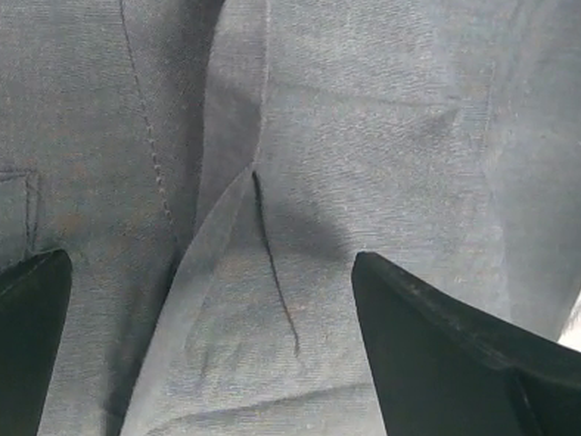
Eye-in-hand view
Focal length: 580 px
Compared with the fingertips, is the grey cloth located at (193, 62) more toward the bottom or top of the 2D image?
top
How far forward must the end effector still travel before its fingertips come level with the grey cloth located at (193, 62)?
about 3 cm
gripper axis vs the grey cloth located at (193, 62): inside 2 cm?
no
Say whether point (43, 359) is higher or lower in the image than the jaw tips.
lower
